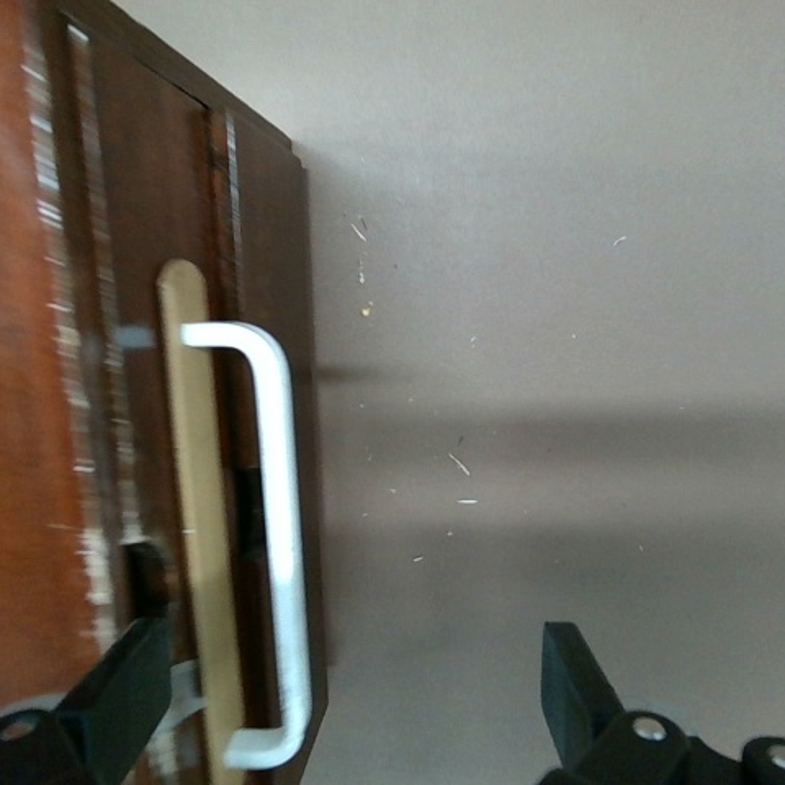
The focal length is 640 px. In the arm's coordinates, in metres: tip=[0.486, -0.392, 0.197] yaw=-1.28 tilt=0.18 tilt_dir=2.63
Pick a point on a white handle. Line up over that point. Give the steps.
White handle: at (254, 748)
Where the gripper would land: (424, 432)
Offset right in the picture ≈ -0.049 m
Offset up in the picture ≈ -0.076 m
Picture right, in the arm's axes = (cos(yaw), sin(yaw)) = (cos(-1.28), sin(-1.28)) = (0.287, -0.958)
Picture up, in the arm's axes = (-sin(yaw), cos(yaw)) = (0.958, 0.287)
Move = offset right × picture right + offset up × picture up = -0.049 × (0.287, -0.958) + (-0.076) × (0.958, 0.287) = (-0.087, 0.025) m
Goal = tip + move = (0.486, -0.392) + (-0.087, 0.025) = (0.399, -0.367) m
Length of the move = √((-0.087)² + 0.025²) = 0.091 m
Lined up to begin with (within 0.02 m)? 0.091 ≥ 0.02, so no
